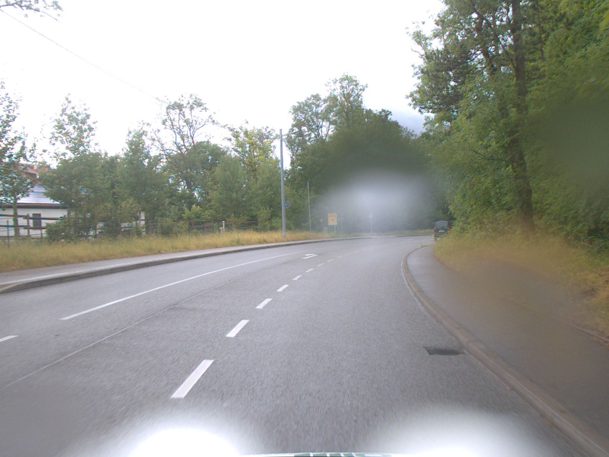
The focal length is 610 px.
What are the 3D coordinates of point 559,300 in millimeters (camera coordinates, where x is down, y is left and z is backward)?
(1002, -3746, -9000)

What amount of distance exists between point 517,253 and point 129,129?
114 feet

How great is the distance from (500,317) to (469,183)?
12.5 meters

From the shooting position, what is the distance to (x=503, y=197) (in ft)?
61.9

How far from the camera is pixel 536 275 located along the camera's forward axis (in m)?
11.1

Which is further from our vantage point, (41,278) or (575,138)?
(41,278)

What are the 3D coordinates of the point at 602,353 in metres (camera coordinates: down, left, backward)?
(1.27, -3.18, -6.53)

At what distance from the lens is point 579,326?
25.9 ft

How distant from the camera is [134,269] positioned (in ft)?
66.7

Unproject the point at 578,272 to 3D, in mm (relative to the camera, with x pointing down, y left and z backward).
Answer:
(650, -4285, -9562)

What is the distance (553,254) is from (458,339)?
4731 mm

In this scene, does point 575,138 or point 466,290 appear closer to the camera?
point 575,138

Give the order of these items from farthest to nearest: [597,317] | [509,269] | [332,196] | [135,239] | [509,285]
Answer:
[332,196] > [135,239] > [509,269] > [509,285] > [597,317]

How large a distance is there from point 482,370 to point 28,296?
972cm

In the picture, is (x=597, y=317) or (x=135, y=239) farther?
(x=135, y=239)

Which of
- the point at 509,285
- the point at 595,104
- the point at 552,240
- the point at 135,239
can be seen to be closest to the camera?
the point at 595,104

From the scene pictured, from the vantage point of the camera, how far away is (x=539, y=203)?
15326 mm

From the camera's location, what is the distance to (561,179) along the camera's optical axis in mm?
11436

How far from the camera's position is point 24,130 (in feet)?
94.7

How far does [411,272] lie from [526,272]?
7.07 m

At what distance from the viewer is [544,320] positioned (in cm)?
849

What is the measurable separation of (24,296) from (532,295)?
32.5 ft

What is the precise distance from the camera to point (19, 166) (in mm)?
28848
